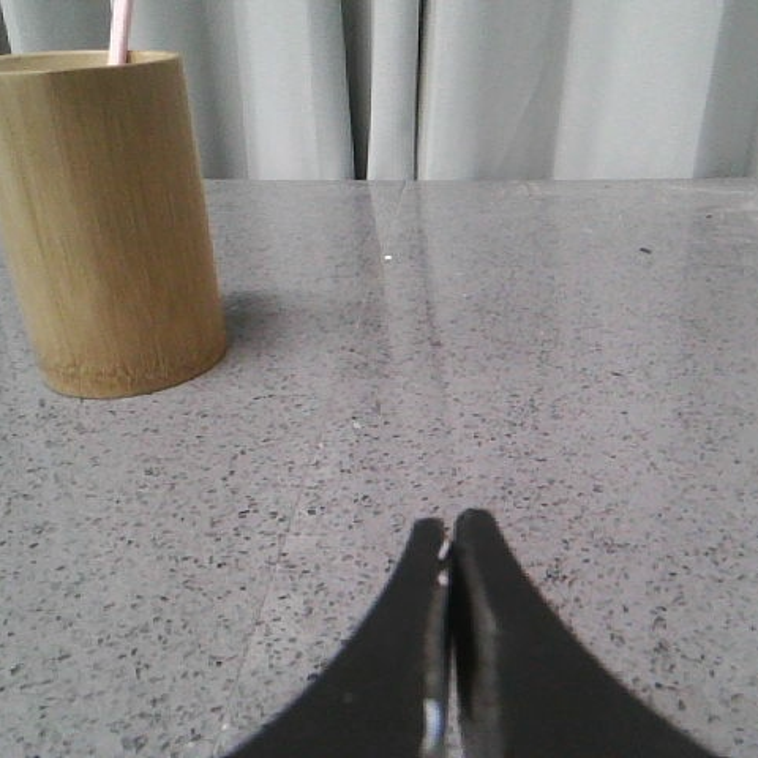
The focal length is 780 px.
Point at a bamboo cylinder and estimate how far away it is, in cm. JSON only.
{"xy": [82, 138], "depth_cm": 27.6}
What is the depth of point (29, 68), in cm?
32.1
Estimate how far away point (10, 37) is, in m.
0.64
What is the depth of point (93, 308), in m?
0.30
